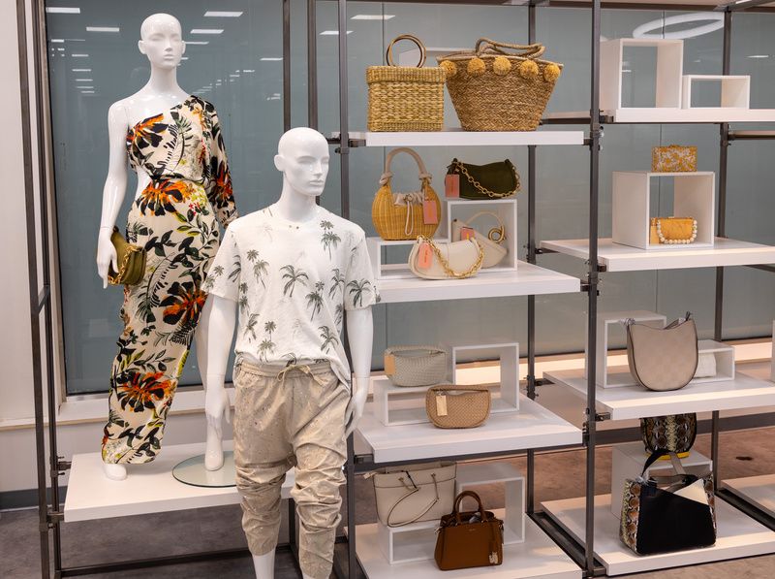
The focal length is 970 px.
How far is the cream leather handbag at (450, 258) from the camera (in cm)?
349.0
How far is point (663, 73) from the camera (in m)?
3.730
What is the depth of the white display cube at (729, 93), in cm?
384.6
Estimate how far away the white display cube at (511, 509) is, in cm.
383.4
